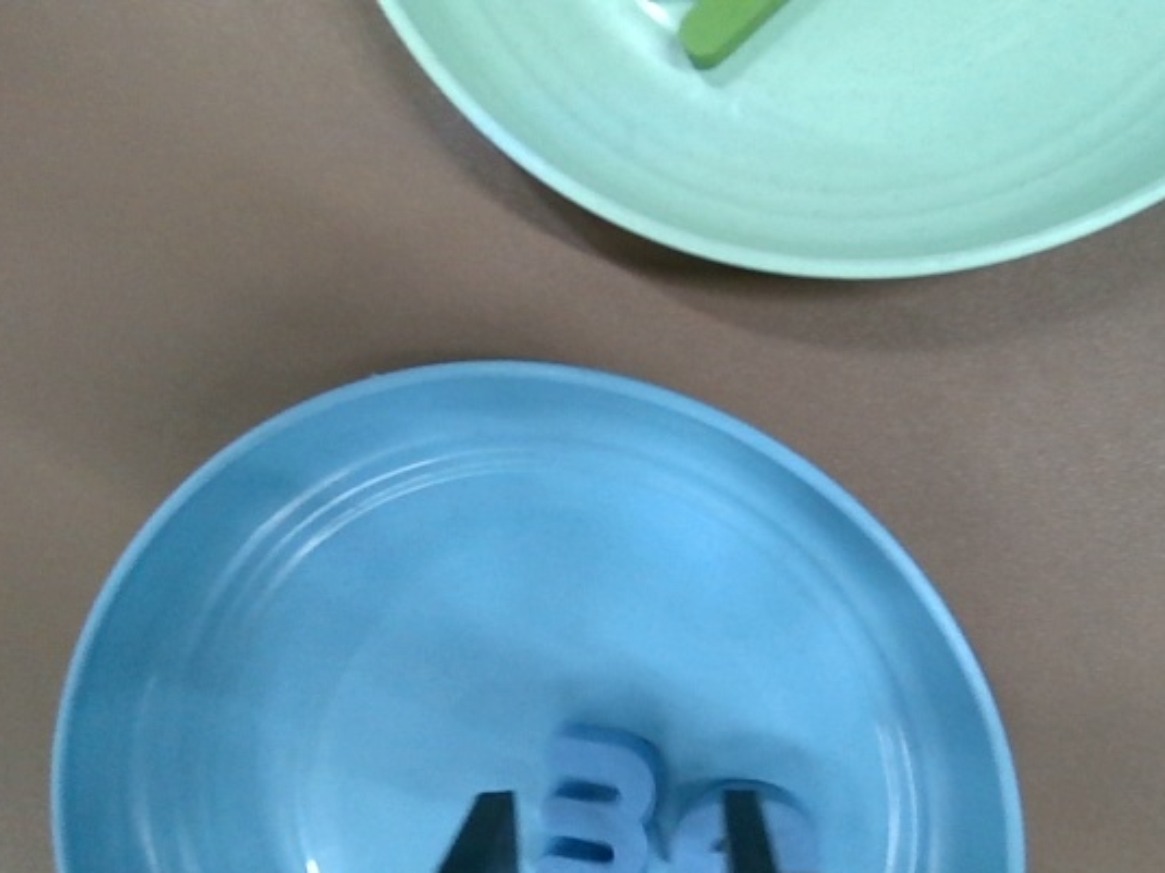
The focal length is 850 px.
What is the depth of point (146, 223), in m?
0.19
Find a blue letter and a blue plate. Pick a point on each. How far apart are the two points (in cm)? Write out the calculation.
Blue letter: at (597, 817), depth: about 18.3 cm
Blue plate: at (234, 654), depth: about 18.6 cm
Difference in the image plane: about 8.8 cm
Depth difference = 18.6 - 18.3 = 0.3 cm
Straight-line distance = sqrt(difference in the image plane^2 + depth difference^2) = sqrt(8.8^2 + 0.3^2) = 8.8 cm
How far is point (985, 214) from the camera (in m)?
0.15
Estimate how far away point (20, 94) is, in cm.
19.3
